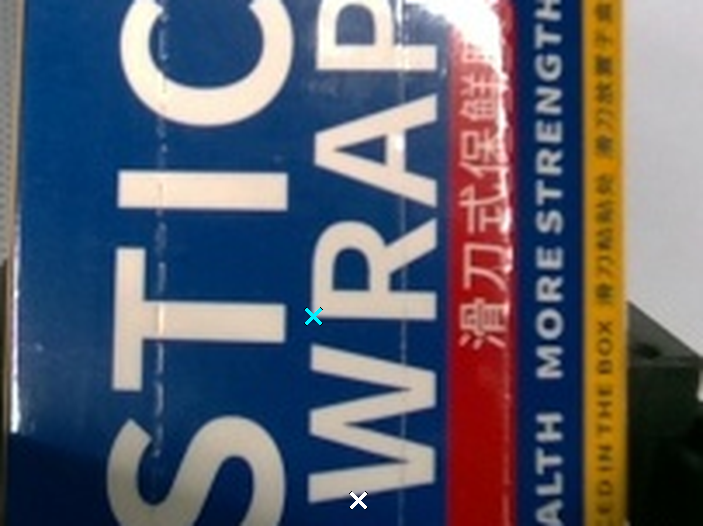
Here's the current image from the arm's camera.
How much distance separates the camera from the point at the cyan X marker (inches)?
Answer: 2.7 inches
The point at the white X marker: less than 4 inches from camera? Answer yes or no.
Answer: yes
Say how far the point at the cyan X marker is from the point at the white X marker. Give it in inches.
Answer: 0.6 inches
